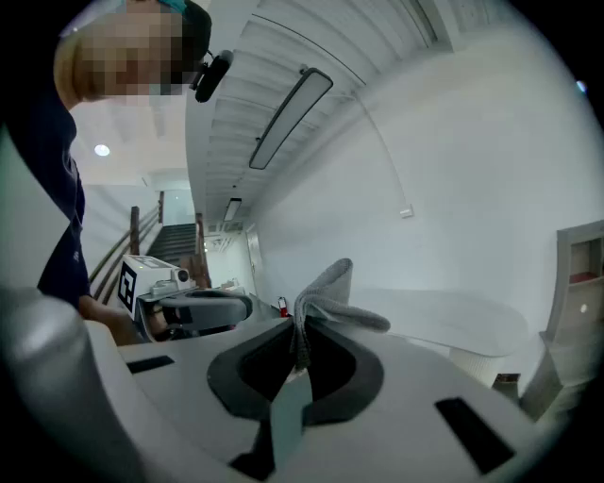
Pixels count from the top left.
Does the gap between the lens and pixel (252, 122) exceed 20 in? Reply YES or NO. YES
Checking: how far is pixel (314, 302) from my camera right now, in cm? 10.9
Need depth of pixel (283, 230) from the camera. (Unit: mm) 2309
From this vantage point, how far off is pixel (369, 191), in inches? 42.3
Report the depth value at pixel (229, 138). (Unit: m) 1.316
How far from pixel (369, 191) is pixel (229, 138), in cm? 161.6
